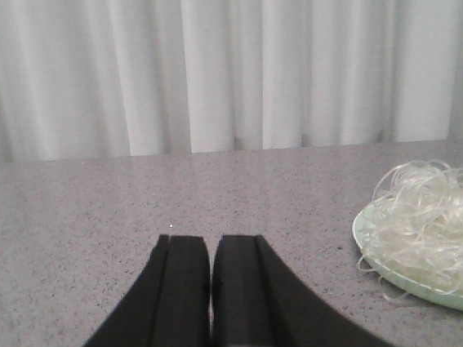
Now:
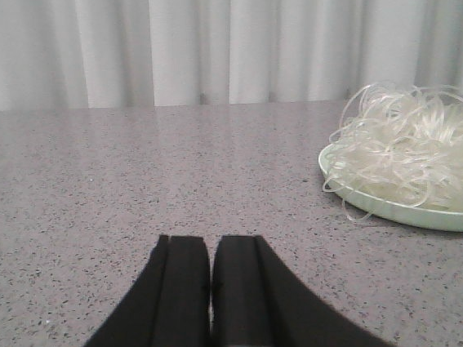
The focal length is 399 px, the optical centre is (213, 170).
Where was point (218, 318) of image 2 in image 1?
on the gripper
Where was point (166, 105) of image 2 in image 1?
[202, 152]
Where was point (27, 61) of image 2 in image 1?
[74, 114]
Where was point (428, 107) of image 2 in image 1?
[460, 187]
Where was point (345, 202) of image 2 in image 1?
[382, 278]
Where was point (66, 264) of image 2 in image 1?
hidden
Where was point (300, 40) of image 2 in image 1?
[332, 87]
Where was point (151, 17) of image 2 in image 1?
[188, 72]
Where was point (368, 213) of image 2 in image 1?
[403, 291]
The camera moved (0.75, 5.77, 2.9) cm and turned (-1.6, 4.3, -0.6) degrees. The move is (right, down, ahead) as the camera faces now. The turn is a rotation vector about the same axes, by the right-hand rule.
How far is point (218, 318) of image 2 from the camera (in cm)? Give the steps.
Same point in image 1: it moves with the camera, so can't triangulate
Depth by eye ≈ 8.4 cm
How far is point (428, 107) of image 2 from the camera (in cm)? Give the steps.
Same point in image 1: (460, 187)
Lens distortion: small
Without the rotation = (460, 187) rotated by (1.6, -4.3, 0.6) degrees = (420, 178)
Parallax in y = 178 − 107 = 71 px
Pixels from centre = 178 − 170 = 8 px
Depth = (focal length × move down − pixels from centre × move ahead) / parallax = (399 × 5.77 − 8 × 2.9) / 71 = (2302.23 − 23.2) / 71 = 2279.03 / 71 = 32.1 cm
